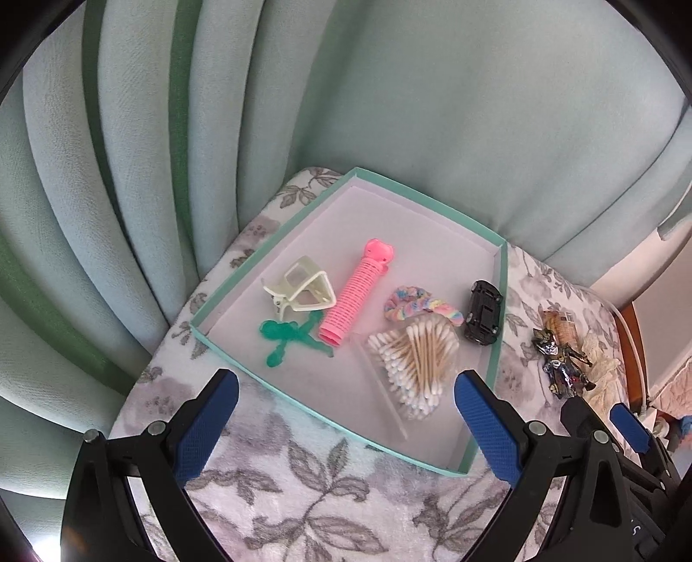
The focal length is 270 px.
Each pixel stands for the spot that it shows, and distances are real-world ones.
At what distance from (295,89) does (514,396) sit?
361 millimetres

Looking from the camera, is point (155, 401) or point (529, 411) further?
point (529, 411)

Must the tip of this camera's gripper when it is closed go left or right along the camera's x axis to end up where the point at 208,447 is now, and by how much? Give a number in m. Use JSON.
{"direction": "left", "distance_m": 0.047}

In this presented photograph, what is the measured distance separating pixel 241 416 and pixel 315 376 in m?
0.06

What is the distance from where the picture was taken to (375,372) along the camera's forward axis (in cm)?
20.6

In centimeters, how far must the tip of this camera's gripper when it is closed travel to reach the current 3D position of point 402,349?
7.8

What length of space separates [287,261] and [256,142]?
122mm

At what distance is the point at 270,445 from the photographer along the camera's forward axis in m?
0.16

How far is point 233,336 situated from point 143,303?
83 millimetres

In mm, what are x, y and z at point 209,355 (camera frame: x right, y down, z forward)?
(-109, 47, 191)

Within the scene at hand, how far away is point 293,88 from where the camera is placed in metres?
0.18

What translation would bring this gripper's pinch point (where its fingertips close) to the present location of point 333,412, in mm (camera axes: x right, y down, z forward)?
(-8, 50, 51)

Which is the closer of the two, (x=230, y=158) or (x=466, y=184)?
(x=230, y=158)

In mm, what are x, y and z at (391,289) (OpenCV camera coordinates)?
(45, -6, 256)

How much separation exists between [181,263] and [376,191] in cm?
26.4

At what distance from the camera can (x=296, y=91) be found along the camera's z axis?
194mm

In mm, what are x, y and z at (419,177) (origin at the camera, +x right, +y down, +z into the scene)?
(100, -159, 320)

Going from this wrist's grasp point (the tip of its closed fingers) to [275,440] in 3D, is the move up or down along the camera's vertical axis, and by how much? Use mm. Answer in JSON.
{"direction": "down", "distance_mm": 67}

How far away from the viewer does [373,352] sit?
21.3cm

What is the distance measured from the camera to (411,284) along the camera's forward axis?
26.6 cm

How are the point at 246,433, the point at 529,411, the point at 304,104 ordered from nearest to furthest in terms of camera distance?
the point at 246,433 < the point at 529,411 < the point at 304,104

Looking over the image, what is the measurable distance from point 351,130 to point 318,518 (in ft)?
1.32

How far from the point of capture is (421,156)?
0.29 metres

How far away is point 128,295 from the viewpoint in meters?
0.15

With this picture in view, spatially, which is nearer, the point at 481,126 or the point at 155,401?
the point at 155,401

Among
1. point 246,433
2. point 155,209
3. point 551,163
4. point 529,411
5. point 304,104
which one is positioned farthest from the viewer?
point 304,104

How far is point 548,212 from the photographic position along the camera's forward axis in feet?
0.90
